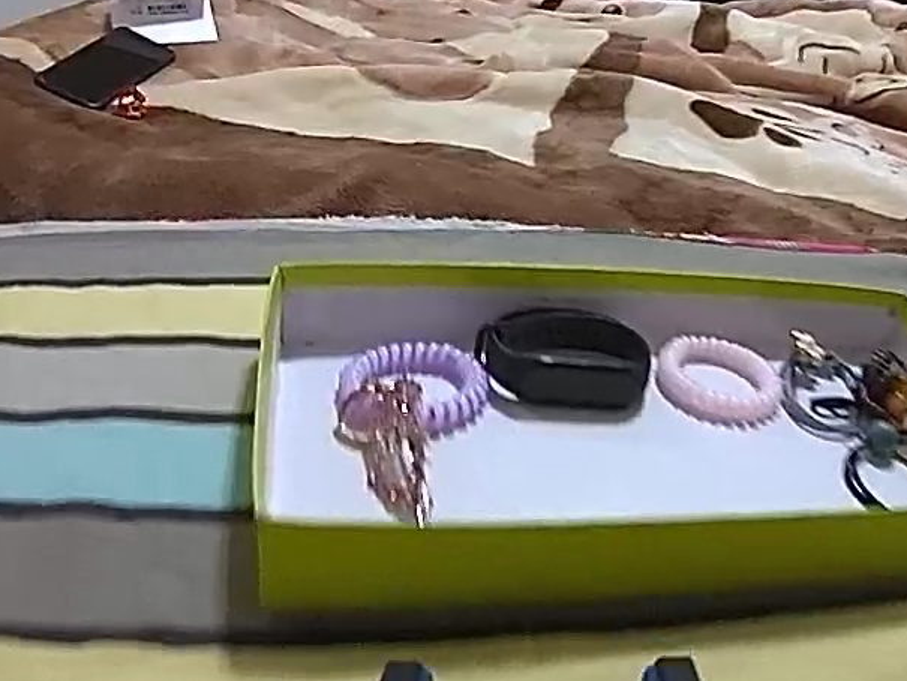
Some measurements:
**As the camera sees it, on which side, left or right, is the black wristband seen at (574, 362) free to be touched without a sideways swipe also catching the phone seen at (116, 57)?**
Right.

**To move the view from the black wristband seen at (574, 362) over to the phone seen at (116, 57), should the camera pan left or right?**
Left.

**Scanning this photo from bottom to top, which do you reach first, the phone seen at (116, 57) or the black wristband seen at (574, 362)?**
The black wristband.

